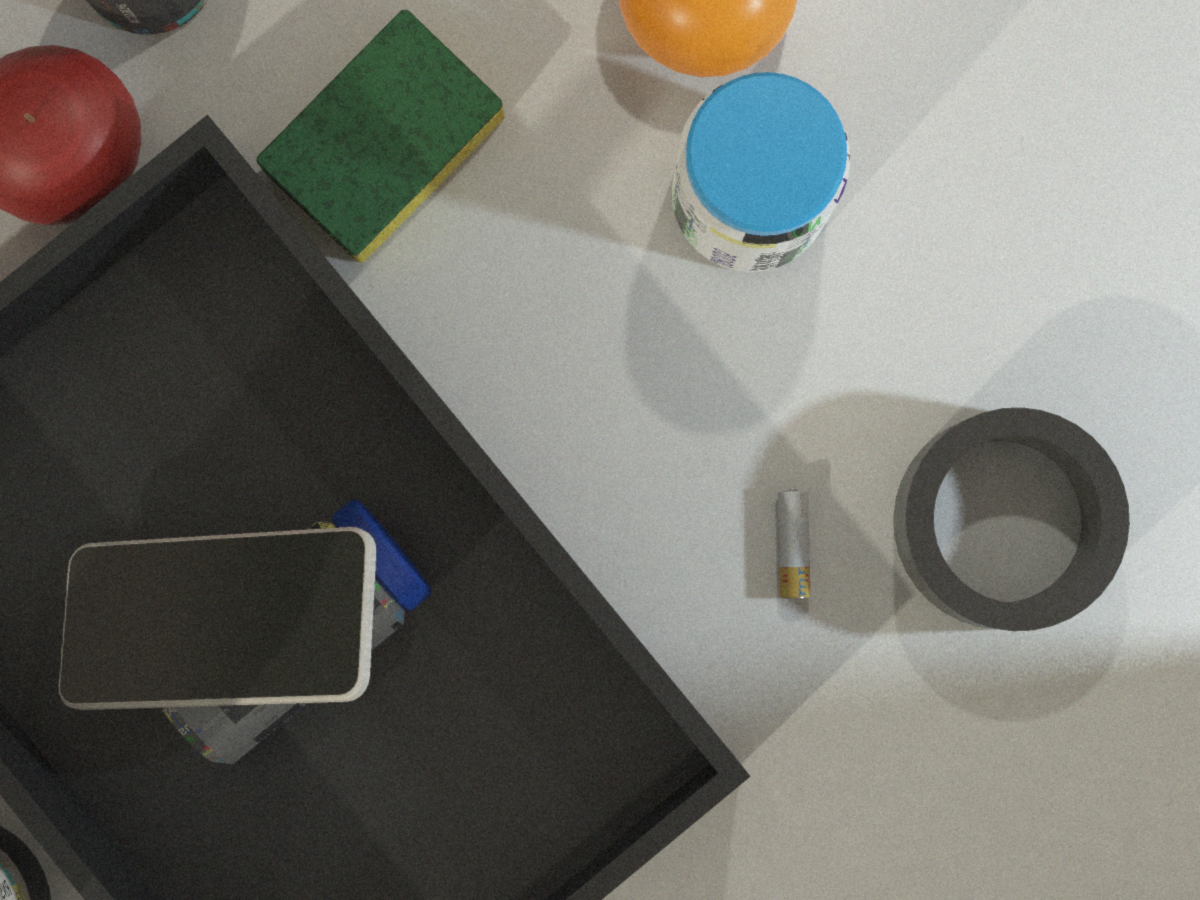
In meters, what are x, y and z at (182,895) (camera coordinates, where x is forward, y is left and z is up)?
(1.166, 0.195, -0.208)

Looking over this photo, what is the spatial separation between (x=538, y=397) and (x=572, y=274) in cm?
6.1

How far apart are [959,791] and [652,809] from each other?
144 millimetres

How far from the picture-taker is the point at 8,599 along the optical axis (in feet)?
3.85

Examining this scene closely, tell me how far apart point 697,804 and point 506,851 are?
0.12m

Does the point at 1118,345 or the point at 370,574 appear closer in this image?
the point at 370,574

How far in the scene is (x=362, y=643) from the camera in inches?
42.08

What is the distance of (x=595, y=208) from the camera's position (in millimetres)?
1186

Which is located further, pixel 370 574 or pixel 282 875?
pixel 282 875

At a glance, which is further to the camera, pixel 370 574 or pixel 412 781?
pixel 412 781

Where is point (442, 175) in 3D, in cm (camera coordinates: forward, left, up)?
(117.2, 7.4, 12.9)

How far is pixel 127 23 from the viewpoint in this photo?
1164mm

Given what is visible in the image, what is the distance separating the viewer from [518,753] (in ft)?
3.84

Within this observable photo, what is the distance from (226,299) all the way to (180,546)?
132 mm

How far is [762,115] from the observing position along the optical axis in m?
1.07

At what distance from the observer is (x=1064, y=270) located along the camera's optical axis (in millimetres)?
1184

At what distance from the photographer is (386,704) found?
1171mm
